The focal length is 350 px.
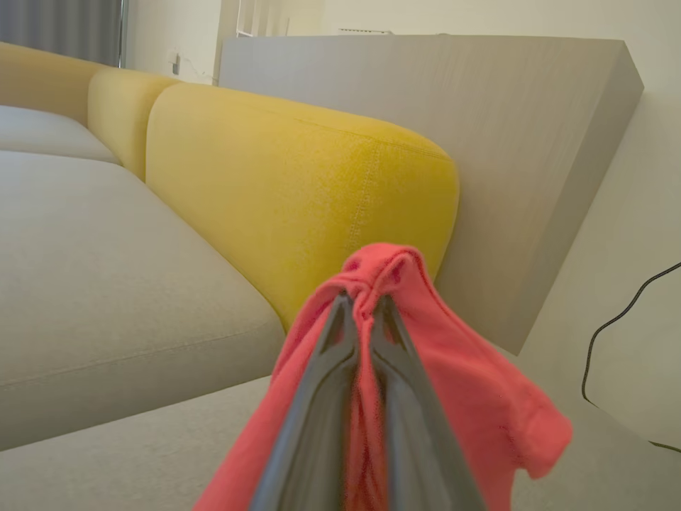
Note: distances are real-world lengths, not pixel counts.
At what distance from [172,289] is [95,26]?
3273 mm

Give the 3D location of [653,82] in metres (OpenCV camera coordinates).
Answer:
(0.650, -0.362, 0.672)

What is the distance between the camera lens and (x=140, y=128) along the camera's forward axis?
1.353 meters

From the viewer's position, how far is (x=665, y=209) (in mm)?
665

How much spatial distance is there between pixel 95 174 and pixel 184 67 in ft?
3.584

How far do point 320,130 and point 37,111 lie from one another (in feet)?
6.720

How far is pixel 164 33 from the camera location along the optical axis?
2032 millimetres

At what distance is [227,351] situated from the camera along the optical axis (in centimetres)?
51.8

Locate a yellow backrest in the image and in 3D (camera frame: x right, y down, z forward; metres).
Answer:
(291,192), at (-0.087, -0.111, 0.630)

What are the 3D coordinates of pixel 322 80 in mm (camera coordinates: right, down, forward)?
(-53, -524, 1063)

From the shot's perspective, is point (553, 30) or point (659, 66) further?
point (553, 30)

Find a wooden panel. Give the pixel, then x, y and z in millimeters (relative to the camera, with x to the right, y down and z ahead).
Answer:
(474, 143), at (275, -230, 702)

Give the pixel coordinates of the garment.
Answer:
(474,397)

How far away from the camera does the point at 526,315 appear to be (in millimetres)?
766

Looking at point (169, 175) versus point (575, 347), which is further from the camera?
point (169, 175)

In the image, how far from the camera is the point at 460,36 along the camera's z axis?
2.363 feet

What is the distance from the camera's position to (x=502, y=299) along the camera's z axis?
0.669 metres

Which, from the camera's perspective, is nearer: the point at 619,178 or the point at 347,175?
the point at 347,175

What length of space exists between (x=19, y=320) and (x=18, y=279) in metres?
0.092

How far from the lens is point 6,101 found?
1.968m
